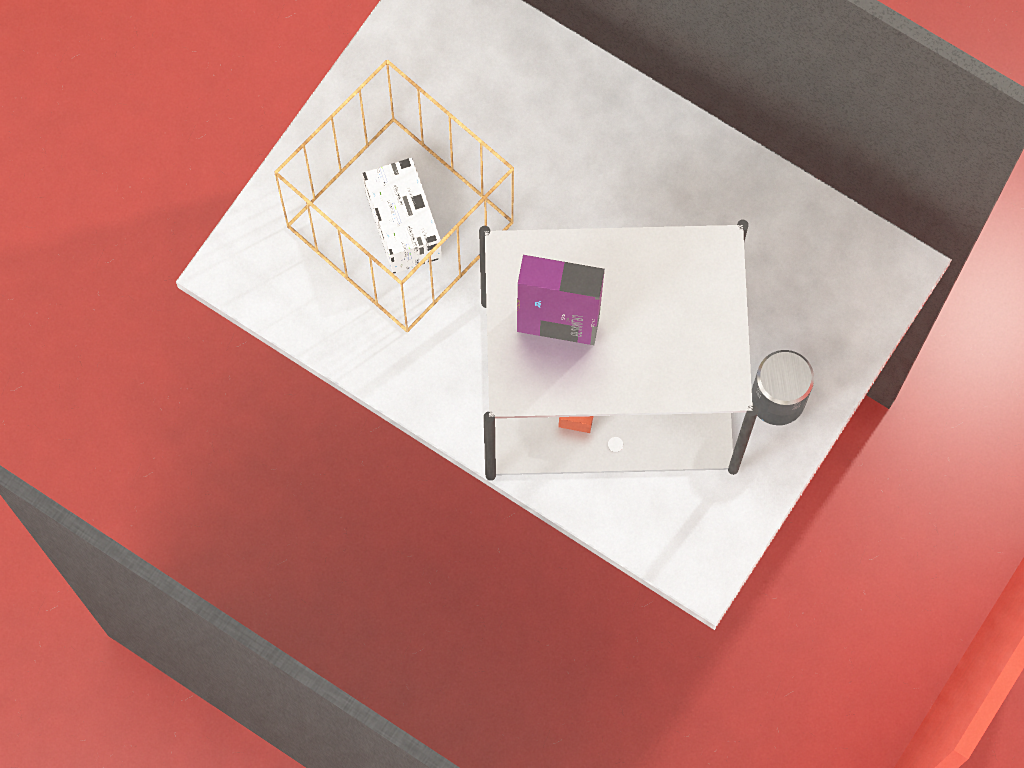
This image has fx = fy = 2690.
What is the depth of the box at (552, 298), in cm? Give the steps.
Physical size ≈ 9.8 cm
Endpoints: (517, 292), (600, 307)
Size in the image = √((600 − 517)² + (307 − 292)²) = 84 px
Depth = focal length × physical size / size in the image = 2690 × 9.8 / 84 = 313.8 cm
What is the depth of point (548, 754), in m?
4.38
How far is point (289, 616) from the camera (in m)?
4.45
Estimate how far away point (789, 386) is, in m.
3.46
